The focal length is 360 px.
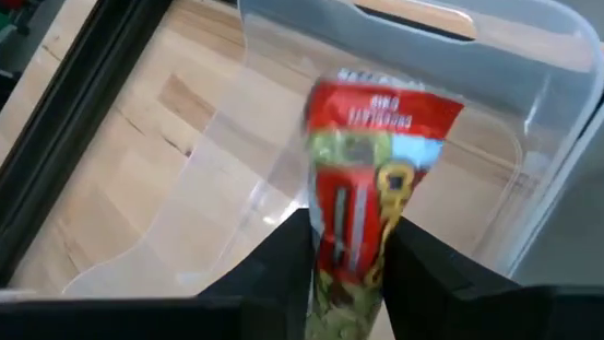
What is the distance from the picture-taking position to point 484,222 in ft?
0.518

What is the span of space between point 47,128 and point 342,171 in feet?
1.167

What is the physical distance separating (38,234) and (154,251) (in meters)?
0.152

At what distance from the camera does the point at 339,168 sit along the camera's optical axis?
0.079m

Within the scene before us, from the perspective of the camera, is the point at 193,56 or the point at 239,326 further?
the point at 193,56

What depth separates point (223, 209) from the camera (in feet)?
0.759

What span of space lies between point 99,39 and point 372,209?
1.119 ft

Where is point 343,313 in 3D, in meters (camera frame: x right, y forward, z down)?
(0.010, 0.087, 0.035)

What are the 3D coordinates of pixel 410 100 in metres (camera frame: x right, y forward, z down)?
(0.025, 0.081, -0.016)

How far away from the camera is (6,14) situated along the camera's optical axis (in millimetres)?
2537

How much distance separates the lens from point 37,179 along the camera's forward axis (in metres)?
0.319

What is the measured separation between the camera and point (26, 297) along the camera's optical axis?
1.012 feet

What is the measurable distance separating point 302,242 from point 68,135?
12.33 inches

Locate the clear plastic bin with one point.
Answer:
(510, 45)

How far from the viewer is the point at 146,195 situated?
26.9 cm

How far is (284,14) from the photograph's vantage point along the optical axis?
0.187 metres

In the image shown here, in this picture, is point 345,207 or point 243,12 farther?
point 243,12

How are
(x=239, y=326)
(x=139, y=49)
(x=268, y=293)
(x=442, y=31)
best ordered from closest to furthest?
(x=239, y=326)
(x=268, y=293)
(x=442, y=31)
(x=139, y=49)
